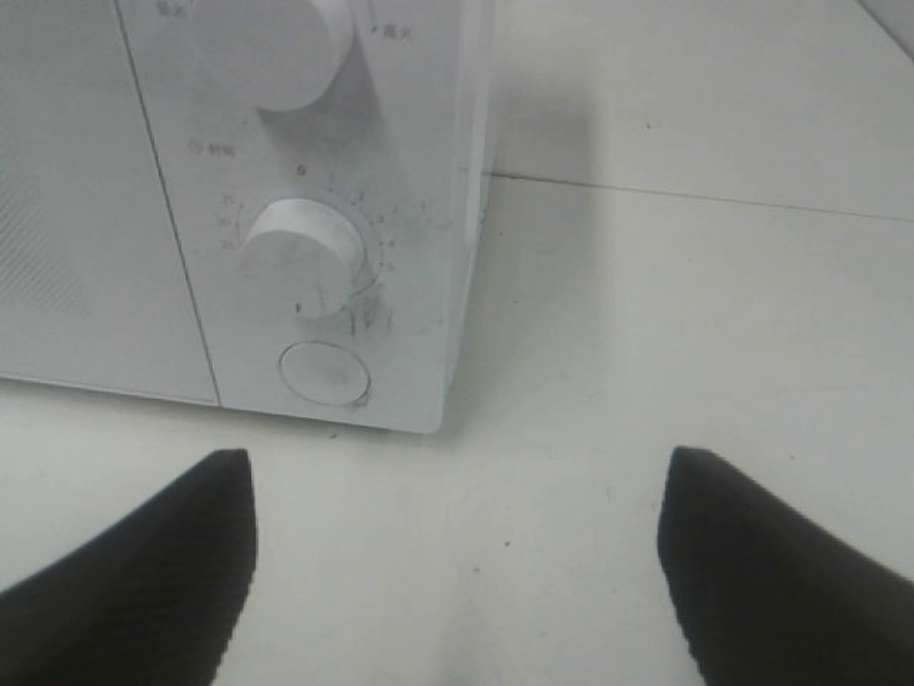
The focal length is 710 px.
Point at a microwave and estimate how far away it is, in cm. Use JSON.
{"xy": [246, 182], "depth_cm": 22.2}
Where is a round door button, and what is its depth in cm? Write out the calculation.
Position in the image: (322, 372)
Endpoints: (282, 373), (367, 373)
Apparent size = 367 - 282 = 85 px
True size ~ 3.4 cm
Depth = focal length * true size / apparent size = 710 * 3.4 / 85 = 28.4 cm
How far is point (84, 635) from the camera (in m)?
0.07
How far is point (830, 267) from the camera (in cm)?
44.0
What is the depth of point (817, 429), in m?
0.34
